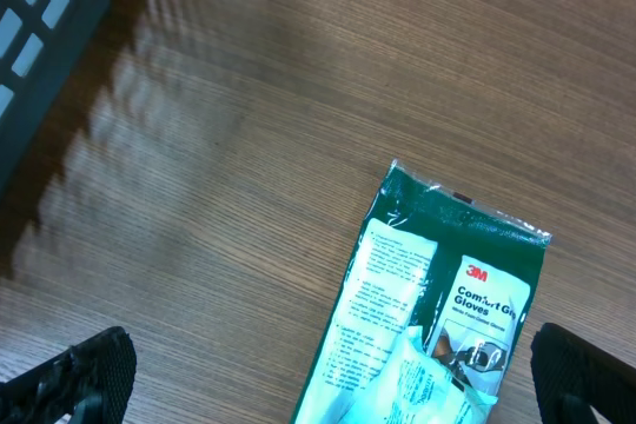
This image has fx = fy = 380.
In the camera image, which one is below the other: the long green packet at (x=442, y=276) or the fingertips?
the fingertips
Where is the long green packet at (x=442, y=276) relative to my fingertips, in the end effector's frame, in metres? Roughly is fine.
0.08 metres to the right / 0.09 metres down / 0.15 metres forward
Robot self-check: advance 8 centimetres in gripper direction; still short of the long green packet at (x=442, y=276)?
yes
